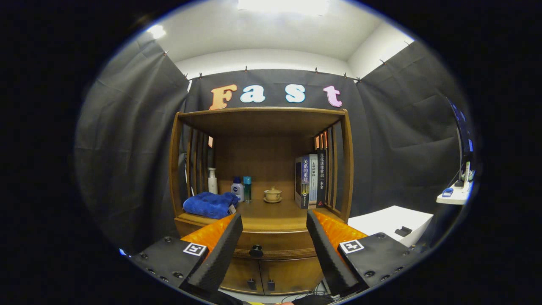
distance from camera to pixel column 305, row 92:
126.5 cm.
farther from camera (pixel column 174, row 143 vs pixel column 309, row 73):
Pixel column 309, row 73.
lens-to-pixel column 293, row 86 distance:
127.3 cm.
farther one between pixel column 179, row 192 and pixel column 329, row 173:
Pixel column 329, row 173.
pixel column 204, row 198 depth estimate:
44.8 cm.
